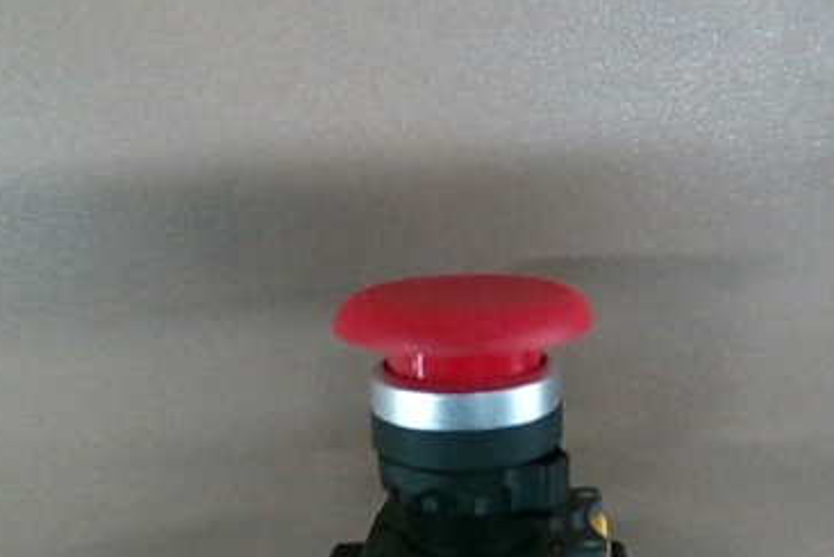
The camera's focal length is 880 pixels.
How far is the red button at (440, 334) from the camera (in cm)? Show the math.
Actual span ~ 3.6 cm
Opposite edges: (337, 334), (580, 334)
Span in the image = 580 - 337 = 243 px
Depth = focal length * actual span / span in the image = 880 * 3.6 / 243 = 13.0 cm
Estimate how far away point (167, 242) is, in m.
0.167
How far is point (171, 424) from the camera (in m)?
0.172
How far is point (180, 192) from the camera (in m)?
0.165
